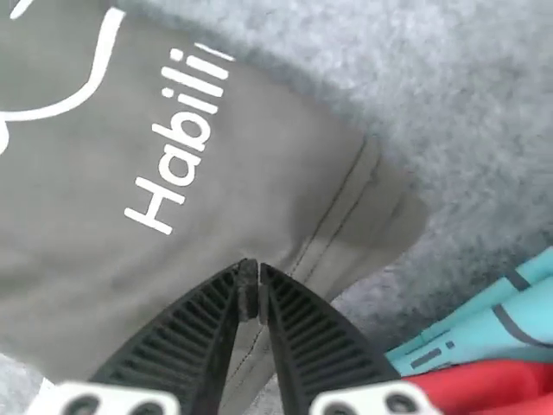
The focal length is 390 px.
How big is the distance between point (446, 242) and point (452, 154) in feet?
0.12

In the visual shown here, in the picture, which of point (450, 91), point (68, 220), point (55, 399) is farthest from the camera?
point (68, 220)

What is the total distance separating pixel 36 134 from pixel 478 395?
18.1 cm

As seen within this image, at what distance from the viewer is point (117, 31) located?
0.408 feet

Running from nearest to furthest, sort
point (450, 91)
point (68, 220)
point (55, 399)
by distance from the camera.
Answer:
point (55, 399) < point (450, 91) < point (68, 220)

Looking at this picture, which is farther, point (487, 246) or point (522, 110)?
point (487, 246)

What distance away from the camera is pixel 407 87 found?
0.13 metres

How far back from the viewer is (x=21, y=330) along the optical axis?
0.563 feet

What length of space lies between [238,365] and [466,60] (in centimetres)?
15.6

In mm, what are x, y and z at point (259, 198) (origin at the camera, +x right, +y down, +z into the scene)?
(-9, -4, 145)

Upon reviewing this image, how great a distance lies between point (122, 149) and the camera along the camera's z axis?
14.2 cm

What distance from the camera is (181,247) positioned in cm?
15.6

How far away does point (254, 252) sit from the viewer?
0.486 ft

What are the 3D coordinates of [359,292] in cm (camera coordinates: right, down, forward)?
(3.2, 3.6, 16.7)

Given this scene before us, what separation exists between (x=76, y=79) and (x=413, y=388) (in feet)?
0.45

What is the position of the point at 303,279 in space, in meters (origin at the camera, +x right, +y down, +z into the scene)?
(0.007, 0.028, 0.150)

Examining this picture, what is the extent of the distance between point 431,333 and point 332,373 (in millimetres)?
80

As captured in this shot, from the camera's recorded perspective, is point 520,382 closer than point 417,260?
Yes

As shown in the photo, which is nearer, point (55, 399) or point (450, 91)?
point (55, 399)

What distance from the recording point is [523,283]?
138 millimetres

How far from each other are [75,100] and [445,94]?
12.6 centimetres

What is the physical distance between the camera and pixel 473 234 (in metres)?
0.15

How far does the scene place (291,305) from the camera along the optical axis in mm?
109
